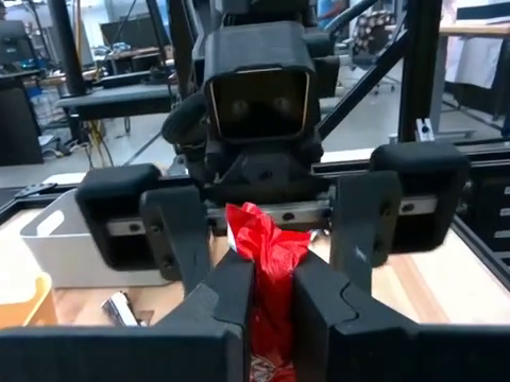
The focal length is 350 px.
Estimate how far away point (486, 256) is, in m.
0.398
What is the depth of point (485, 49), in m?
3.149
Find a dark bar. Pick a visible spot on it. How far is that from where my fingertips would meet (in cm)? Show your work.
Where the fingertips would meet: pixel (265, 254), depth: about 11.0 cm
Dark bar: pixel (415, 83), depth: about 52.6 cm
Ahead = object depth - fingertip depth = 52.6 - 11.0 = 41.6 cm
Right of the fingertips: about 27.1 cm
Down from the fingertips: about -19.0 cm
Total distance = sqrt(ahead^2 + right^2 + down^2) = sqrt(41.6^2 + 27.1^2 + (-19.0)^2) = 53.2 cm
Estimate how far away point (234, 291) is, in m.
0.071
